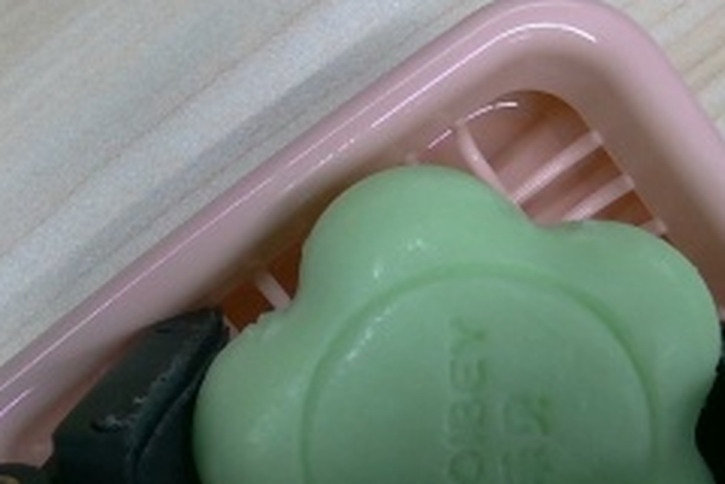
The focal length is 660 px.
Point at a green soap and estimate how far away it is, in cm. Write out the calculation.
Position in the image: (445, 418)
Edges: (197, 418), (696, 418)
Apparent size = 696 − 197 = 499 px
Real size ≈ 5.5 cm
Depth = focal length × real size / apparent size = 660 × 5.5 / 499 = 7.3 cm
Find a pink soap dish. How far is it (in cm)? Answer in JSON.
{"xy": [542, 101], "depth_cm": 11.1}
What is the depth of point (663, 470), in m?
0.071
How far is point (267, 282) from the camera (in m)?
0.094
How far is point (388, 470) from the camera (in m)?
0.070
